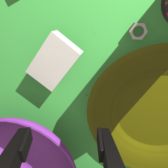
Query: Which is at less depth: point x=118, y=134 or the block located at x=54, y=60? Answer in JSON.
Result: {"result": "block located at x=54, y=60"}
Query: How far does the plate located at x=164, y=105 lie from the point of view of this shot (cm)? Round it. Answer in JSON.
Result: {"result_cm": 20}
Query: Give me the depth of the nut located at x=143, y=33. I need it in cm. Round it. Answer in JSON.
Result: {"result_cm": 17}
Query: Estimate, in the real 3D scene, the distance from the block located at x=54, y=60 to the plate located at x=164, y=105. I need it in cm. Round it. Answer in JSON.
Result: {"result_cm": 14}
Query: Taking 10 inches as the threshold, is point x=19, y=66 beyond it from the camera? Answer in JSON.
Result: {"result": false}
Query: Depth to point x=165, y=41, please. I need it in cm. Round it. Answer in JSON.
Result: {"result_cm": 18}
